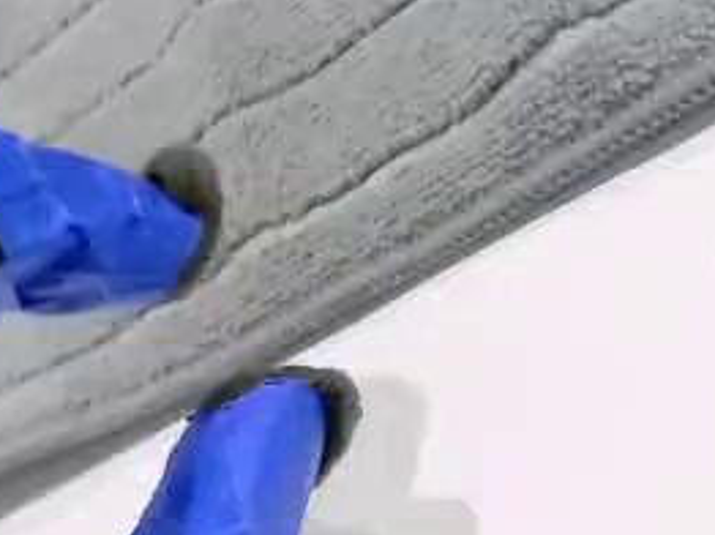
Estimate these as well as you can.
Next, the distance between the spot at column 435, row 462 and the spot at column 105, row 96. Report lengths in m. 0.099
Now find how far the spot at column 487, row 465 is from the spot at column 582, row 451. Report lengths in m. 0.012
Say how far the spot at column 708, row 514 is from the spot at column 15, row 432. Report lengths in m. 0.114
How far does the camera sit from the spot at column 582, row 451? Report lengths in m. 0.124
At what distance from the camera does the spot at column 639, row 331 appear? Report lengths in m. 0.124
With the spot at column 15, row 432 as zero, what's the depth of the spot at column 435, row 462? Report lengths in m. -0.052
